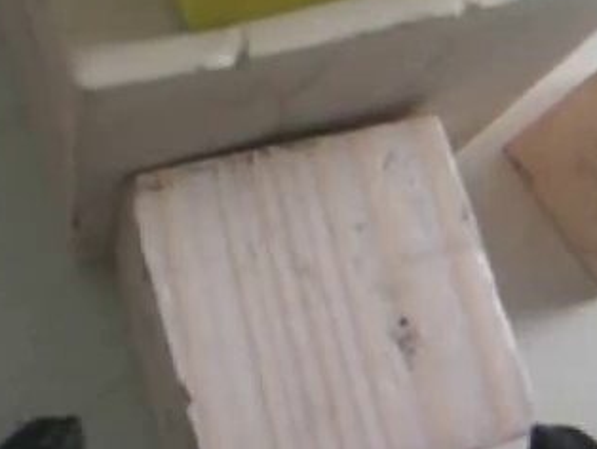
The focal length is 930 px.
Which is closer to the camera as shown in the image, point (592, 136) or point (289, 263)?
point (289, 263)

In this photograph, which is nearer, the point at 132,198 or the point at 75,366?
the point at 132,198

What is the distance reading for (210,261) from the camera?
0.129 m

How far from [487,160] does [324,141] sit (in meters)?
0.072

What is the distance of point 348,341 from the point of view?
131 millimetres

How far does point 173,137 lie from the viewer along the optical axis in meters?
0.121

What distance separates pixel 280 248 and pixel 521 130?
8.1 centimetres

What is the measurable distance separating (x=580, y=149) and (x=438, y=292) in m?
0.060

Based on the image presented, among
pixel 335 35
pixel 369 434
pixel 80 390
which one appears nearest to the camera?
pixel 335 35

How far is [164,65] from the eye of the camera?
102mm

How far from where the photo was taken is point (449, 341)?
0.134 metres

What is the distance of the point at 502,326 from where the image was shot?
137 millimetres

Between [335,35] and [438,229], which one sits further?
[438,229]

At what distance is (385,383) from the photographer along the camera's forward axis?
13.0 centimetres

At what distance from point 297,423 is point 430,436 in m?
0.019

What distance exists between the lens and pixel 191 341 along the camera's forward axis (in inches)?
4.94

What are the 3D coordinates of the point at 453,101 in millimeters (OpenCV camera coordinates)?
(25, -20, 151)

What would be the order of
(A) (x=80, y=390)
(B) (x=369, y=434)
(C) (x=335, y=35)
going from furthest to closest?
1. (A) (x=80, y=390)
2. (B) (x=369, y=434)
3. (C) (x=335, y=35)

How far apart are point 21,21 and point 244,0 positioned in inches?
1.83

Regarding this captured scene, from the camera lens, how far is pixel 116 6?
10.2 centimetres

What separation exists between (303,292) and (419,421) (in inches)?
0.95

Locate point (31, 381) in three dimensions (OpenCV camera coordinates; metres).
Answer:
(-0.047, 0.028, 0.166)

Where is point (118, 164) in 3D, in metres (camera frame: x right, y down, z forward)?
(-0.024, -0.008, 0.125)
